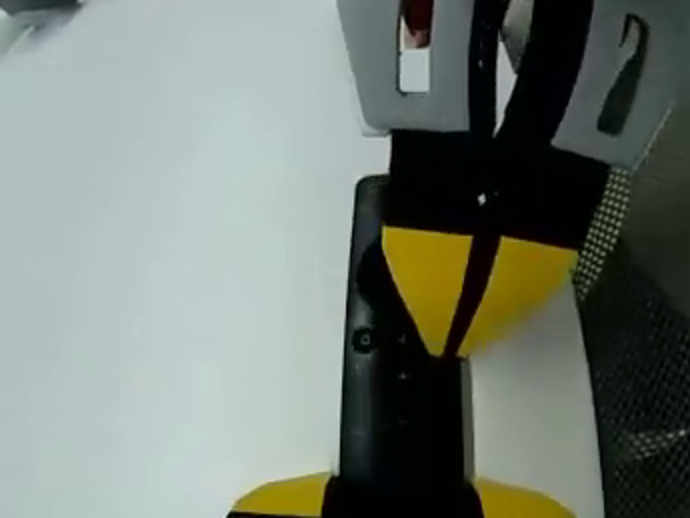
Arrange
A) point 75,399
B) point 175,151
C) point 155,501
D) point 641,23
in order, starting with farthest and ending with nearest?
point 175,151 > point 75,399 > point 155,501 > point 641,23

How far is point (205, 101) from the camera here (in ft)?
0.760

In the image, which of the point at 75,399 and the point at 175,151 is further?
the point at 175,151

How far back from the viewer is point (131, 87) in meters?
0.254

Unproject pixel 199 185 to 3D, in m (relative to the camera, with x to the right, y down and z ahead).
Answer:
(-0.073, -0.036, 0.200)

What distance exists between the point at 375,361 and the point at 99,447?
123mm

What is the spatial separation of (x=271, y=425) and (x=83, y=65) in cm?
33.6

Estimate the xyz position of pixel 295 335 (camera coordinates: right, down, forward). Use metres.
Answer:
(-0.019, 0.029, 0.159)

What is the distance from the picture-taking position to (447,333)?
12.7 centimetres

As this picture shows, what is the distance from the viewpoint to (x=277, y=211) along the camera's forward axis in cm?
18.7

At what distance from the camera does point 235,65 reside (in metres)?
0.246

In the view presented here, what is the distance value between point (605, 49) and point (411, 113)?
1.84 inches

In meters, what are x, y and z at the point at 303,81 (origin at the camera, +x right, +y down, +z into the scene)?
(-0.027, -0.102, 0.229)

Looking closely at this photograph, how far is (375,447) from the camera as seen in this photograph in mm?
133

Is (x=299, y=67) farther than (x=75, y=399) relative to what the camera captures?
Yes

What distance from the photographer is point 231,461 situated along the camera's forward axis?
138 millimetres

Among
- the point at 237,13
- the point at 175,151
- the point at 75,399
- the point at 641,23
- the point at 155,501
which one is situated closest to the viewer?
the point at 641,23

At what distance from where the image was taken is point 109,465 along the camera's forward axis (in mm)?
140

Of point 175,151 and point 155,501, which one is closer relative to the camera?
point 155,501

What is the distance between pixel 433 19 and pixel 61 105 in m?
0.315

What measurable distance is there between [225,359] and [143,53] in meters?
0.257

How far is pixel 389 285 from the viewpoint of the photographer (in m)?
0.157

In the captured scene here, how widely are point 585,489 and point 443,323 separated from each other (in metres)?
0.084
